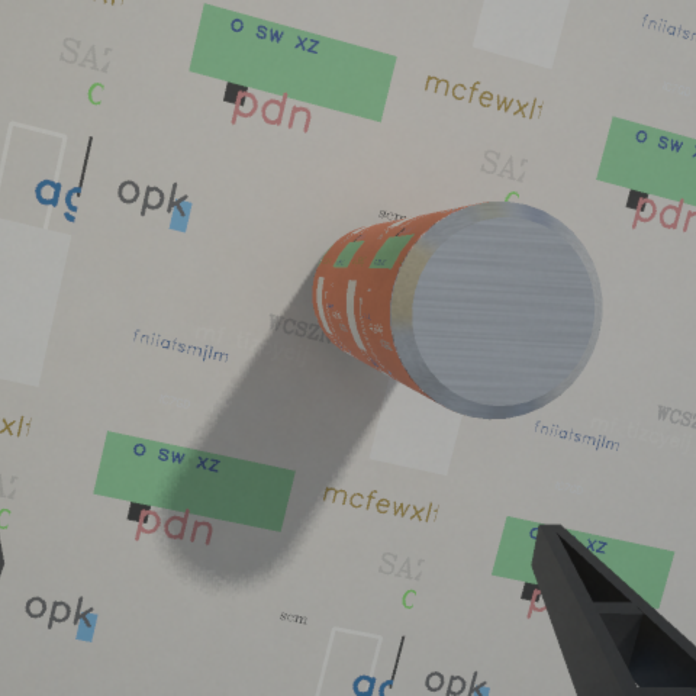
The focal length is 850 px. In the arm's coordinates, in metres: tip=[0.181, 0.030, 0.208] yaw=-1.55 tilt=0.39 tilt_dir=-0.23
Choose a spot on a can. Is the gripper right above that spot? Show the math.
Can: pixel (466, 305)
Going straight down, the gripper lands at: (221, 390)
Error right in the image ≈ 0.052 m
Error up in the image ≈ 0.040 m
Image right, in the arm's axes = (cos(yaw), sin(yaw)) = (cos(-1.55), sin(-1.55)) = (0.021, -1.000)
Image up, in the arm's axes = (-sin(yaw), cos(yaw)) = (1.000, 0.021)
Move = error right × image right + error up × image up = 0.052 × (0.021, -1.000) + 0.040 × (1.000, 0.021) = (0.041, -0.051) m
Target = tip + move = (0.181, 0.030) + (0.041, -0.051) = (0.222, -0.021) m
Distance to move = √(0.041² + (-0.051)²) = 0.065 m
Lined up (within 0.02 m)? 0.065 ≥ 0.02, so no
